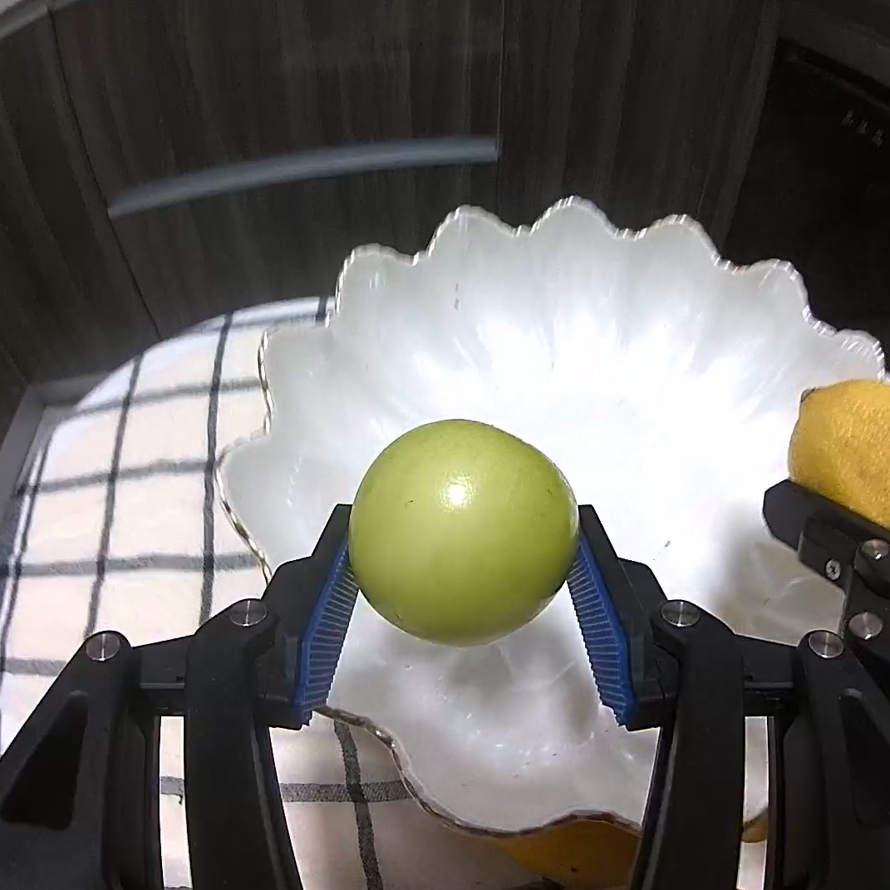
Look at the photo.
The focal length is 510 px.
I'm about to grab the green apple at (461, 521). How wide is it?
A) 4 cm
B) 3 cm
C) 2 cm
A

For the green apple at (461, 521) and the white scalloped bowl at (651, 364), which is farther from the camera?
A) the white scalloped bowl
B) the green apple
A

